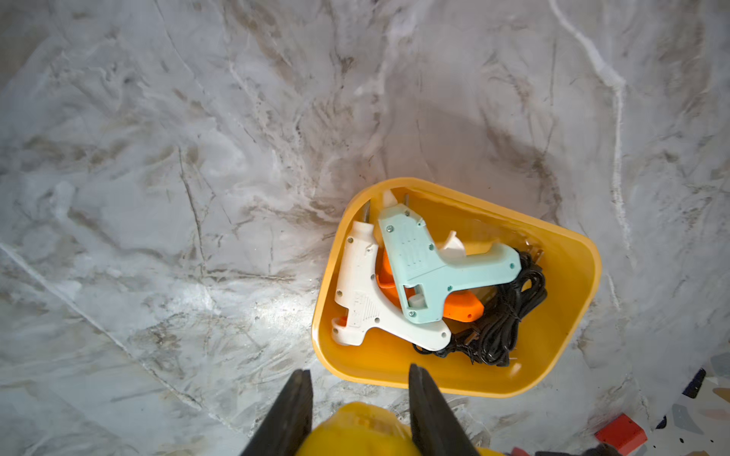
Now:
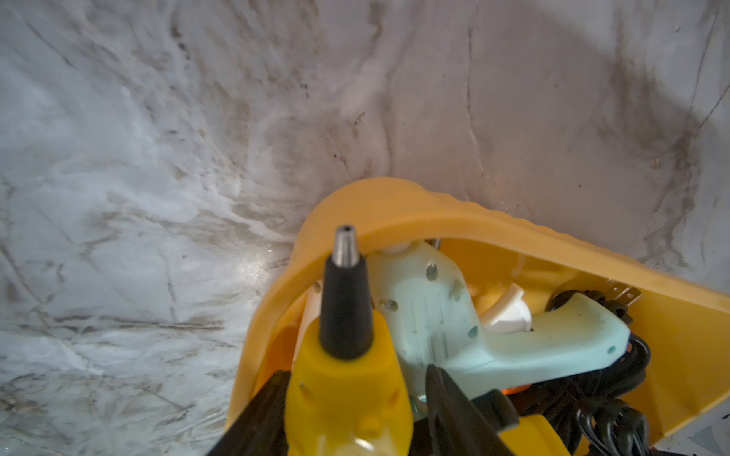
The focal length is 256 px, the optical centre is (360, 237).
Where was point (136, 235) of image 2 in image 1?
[261, 218]
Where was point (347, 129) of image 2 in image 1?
[365, 163]
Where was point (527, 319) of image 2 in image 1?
[463, 249]
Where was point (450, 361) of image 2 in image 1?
[421, 261]
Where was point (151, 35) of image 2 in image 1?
[288, 130]
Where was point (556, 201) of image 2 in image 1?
[478, 196]
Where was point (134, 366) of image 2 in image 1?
[239, 308]
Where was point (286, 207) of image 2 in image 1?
[335, 202]
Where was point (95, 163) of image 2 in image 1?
[253, 182]
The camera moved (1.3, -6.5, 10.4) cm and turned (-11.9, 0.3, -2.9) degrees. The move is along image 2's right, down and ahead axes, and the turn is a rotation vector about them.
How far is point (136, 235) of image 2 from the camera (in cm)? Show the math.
Same point in image 1: (261, 218)
Lens distortion: small
Corrected for the turn = (261, 218) rotated by (11.9, -0.3, 2.9) degrees = (258, 157)
Parallax in x = 258 - 136 = 122 px
Pixels from centre = 258 - 360 = -102 px
Depth = (focal length * move right - pixels from centre * move ahead) / parallax = (256 * 1.3 - (-102) * 10.4) / 122 = (332.8 - (-1060.8)) / 122 = 1393.6 / 122 = 11.4 cm
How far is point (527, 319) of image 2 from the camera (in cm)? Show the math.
Same point in image 1: (463, 249)
Lens distortion: small
Corrected for the turn = (463, 249) rotated by (11.9, -0.3, 2.9) degrees = (463, 201)
Parallax in y = 201 - 319 = -118 px
Pixels from centre = 201 - 237 = -36 px
Depth = (focal length * move down - pixels from centre * move ahead) / parallax = (256 * (-6.5) - (-36) * 10.4) / (-118) = (-1664 - (-374.4)) / (-118) = -1289.6 / (-118) = 10.9 cm
